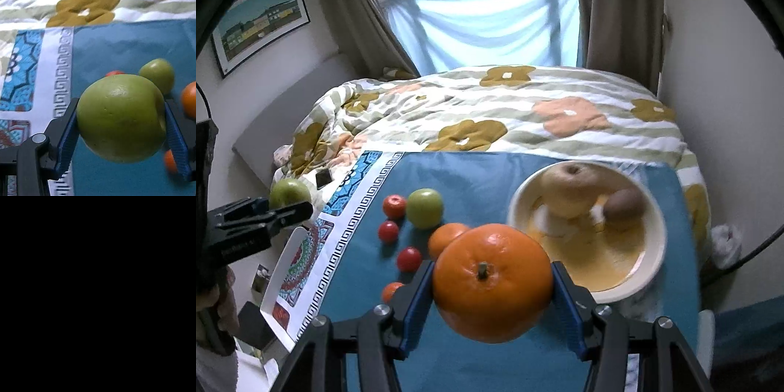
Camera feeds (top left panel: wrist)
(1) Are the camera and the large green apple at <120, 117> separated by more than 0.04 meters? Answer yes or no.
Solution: Yes
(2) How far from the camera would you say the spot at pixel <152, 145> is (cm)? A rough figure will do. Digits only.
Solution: 9
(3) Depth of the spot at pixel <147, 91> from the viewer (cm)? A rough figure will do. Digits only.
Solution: 10
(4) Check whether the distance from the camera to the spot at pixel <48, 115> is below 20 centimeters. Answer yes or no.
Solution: No
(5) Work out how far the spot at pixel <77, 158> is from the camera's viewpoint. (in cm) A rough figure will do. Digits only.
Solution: 26
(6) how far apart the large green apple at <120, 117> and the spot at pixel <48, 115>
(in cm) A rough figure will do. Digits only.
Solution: 22
